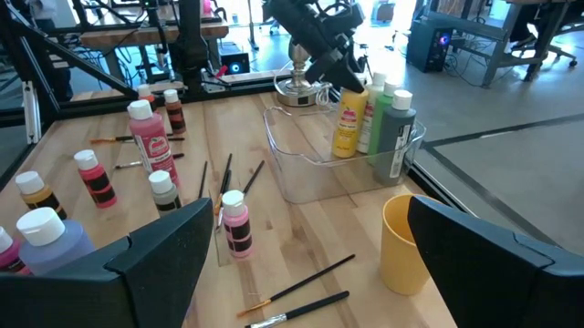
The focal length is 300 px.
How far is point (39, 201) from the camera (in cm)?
41.6
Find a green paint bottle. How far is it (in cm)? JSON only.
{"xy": [392, 86], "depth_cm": 48.5}
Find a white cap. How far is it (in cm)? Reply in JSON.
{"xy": [39, 224], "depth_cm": 24.7}
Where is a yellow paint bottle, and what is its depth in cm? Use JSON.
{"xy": [353, 100], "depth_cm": 52.0}
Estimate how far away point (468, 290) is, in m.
0.079
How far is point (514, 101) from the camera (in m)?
2.758
